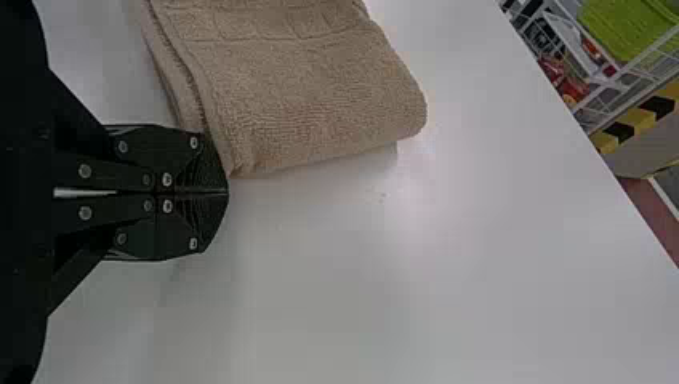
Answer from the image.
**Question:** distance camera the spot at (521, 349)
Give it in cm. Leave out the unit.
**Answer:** 22.4

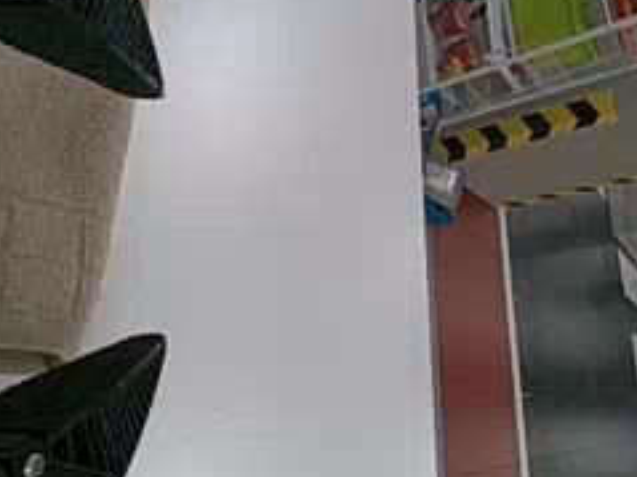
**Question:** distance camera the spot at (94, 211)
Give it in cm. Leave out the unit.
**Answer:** 29.6

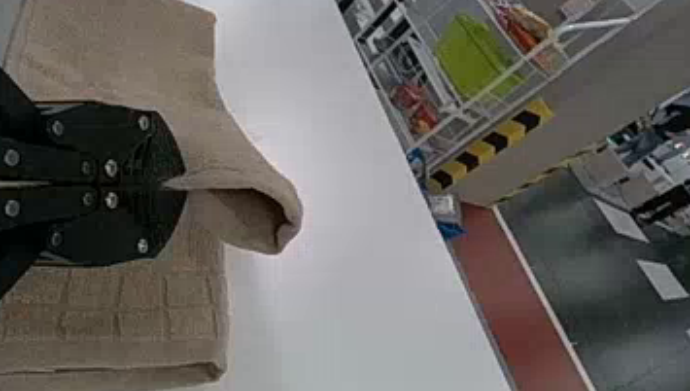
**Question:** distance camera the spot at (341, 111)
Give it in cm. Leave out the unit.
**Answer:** 61.6

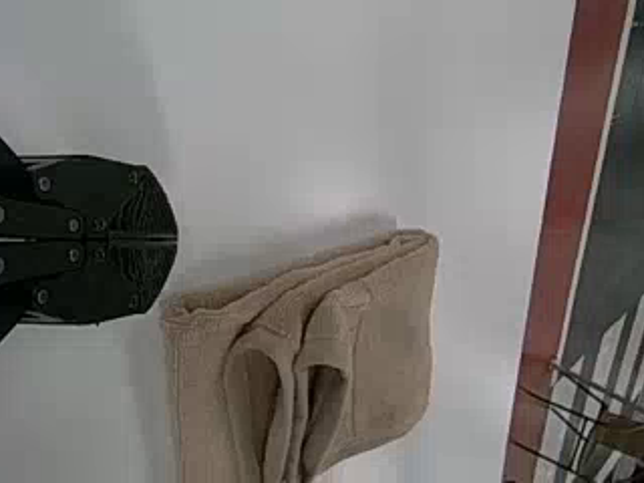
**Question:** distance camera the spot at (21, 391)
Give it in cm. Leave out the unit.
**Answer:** 21.3

